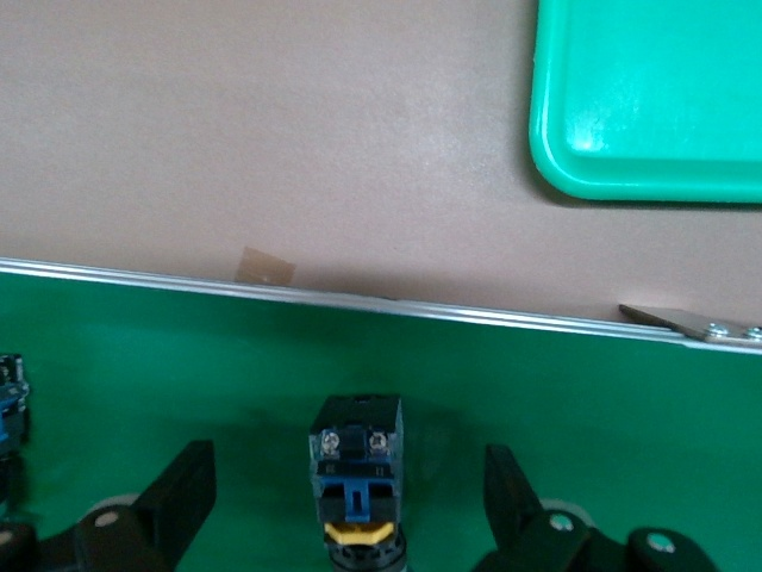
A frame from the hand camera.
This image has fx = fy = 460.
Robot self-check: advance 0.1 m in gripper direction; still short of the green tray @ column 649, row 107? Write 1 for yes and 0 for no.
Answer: 0
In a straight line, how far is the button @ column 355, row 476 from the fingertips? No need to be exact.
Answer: Around 2 cm, I'd say.
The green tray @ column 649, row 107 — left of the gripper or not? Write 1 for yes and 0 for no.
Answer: 0
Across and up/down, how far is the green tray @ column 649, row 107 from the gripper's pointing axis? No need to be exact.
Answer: It's 14 cm right and 14 cm up.
